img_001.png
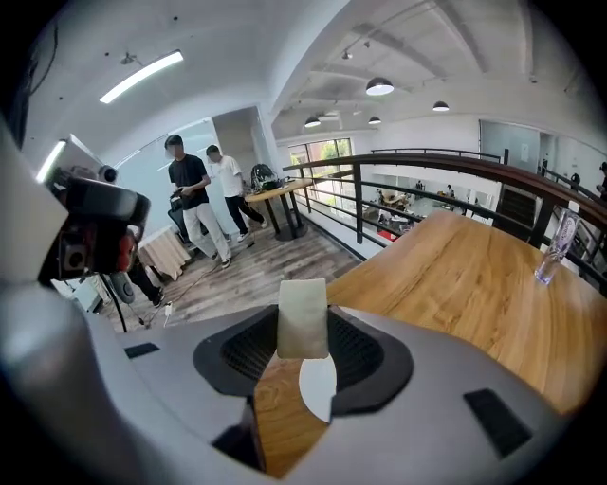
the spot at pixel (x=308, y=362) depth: 0.6 feet
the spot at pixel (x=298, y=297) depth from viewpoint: 0.3 feet
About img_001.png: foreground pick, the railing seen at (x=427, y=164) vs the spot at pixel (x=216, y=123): The railing seen at (x=427, y=164)
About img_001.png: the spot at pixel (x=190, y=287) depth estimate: 5.4 feet
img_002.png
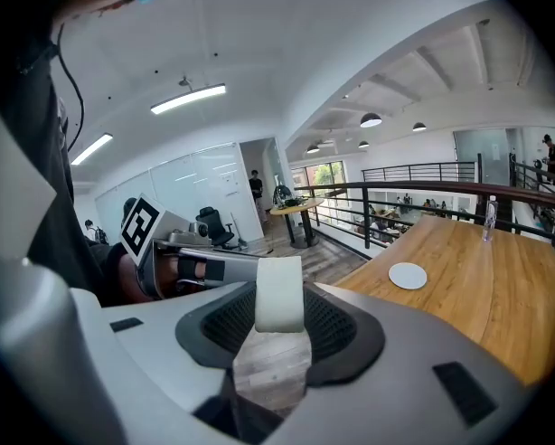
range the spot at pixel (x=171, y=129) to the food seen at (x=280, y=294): 12.3 feet
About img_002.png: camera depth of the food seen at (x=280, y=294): 0.3 feet
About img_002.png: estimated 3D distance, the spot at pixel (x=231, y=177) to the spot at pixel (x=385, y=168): 22.9 feet
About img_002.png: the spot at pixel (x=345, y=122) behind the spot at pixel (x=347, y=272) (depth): 9.7 feet
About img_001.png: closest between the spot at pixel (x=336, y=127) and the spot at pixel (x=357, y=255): The spot at pixel (x=357, y=255)
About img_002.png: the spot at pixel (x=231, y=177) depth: 9.6 feet
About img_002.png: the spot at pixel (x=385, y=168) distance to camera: 17.6 feet
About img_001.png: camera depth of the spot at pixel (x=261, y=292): 4.5 feet
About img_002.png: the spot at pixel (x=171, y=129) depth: 7.2 feet
